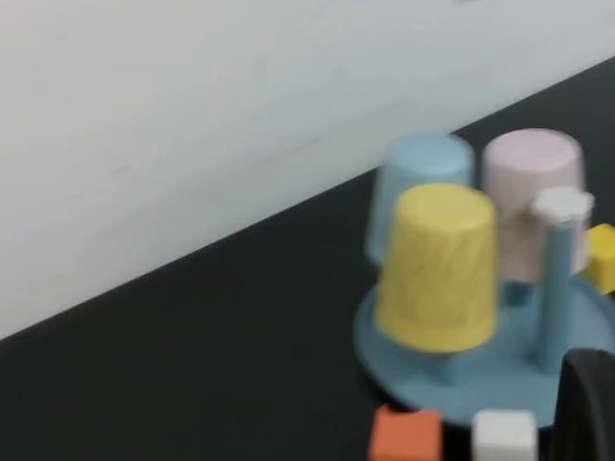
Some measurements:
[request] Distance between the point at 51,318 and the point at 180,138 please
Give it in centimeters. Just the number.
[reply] 18.9
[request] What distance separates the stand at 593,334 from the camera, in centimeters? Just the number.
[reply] 60.0
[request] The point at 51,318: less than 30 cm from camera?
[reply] No
